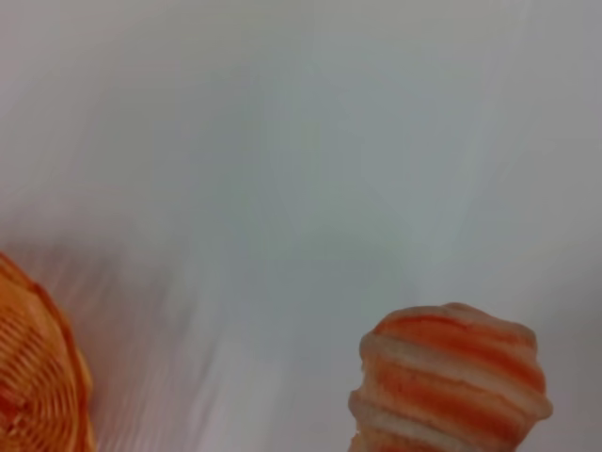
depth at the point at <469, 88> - 12.2 inches
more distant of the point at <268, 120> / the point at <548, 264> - the point at <268, 120>
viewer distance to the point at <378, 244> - 11.5 inches
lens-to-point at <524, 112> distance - 11.8 inches
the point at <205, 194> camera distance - 12.8 inches
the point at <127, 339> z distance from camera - 12.0 inches
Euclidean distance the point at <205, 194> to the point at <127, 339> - 3.5 inches
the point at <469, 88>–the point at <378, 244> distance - 3.9 inches
